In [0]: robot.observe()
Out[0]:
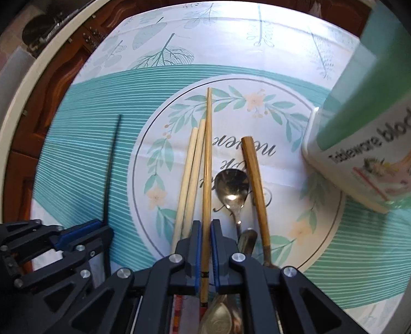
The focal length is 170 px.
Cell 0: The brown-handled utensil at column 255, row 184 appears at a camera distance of 12.6 cm.
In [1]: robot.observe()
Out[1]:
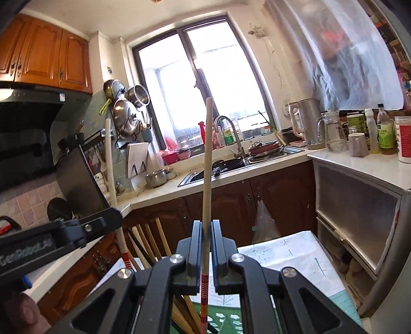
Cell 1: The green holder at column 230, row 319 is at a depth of 12.5 cm.
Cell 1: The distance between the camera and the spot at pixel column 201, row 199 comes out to 87.4 cm.
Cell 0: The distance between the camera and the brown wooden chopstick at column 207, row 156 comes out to 14.2 cm.
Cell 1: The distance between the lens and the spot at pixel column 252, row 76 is 135.0 cm.
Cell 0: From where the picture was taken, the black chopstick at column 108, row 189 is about 16.0 cm away.
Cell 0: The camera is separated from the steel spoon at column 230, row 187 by 13.3 cm.
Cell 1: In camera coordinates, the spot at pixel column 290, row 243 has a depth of 36.2 cm.
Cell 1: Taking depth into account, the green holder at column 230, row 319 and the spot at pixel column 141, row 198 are 96.7 cm apart.
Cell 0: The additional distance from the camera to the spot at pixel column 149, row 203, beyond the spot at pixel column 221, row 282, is 8.9 cm.
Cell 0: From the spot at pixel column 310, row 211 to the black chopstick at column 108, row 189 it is 19.9 cm.
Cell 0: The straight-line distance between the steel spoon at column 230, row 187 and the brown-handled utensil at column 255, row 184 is 2.0 cm.
